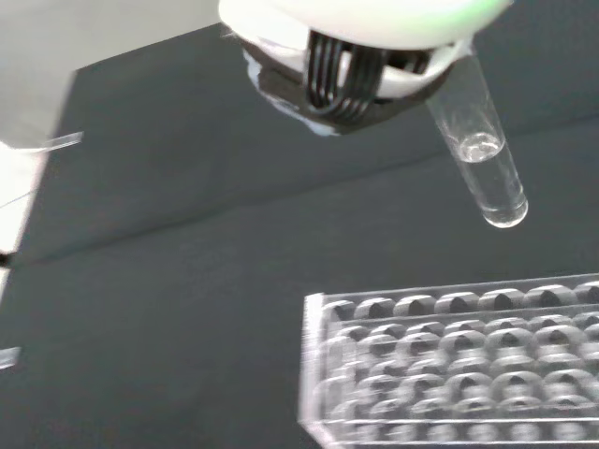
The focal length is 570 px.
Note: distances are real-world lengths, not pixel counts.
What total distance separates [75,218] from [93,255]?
0.214 ft

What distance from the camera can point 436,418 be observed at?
358 millimetres

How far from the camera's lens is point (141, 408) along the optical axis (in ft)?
1.428

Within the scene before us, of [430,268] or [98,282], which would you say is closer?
[430,268]

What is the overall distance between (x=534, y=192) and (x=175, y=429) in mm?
321

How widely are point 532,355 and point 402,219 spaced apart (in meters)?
0.148

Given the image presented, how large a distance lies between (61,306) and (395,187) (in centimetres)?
31.9

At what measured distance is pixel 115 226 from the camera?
0.568 metres

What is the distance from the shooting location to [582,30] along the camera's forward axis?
531 millimetres

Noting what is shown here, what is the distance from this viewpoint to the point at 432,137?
508 mm

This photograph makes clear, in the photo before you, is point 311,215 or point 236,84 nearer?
point 311,215

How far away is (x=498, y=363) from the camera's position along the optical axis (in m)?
0.361

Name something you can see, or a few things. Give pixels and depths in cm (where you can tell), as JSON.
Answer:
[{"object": "rack", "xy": [459, 366], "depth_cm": 36.8}, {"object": "clear test tube", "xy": [482, 140]}]

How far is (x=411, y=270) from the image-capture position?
1.420 ft

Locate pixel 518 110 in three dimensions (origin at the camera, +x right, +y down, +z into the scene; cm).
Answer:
(18.6, -9.9, 49.6)

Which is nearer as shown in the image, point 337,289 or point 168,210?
point 337,289

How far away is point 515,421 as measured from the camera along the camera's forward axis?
1.126 feet

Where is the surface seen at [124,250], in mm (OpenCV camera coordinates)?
(-169, 24, 544)
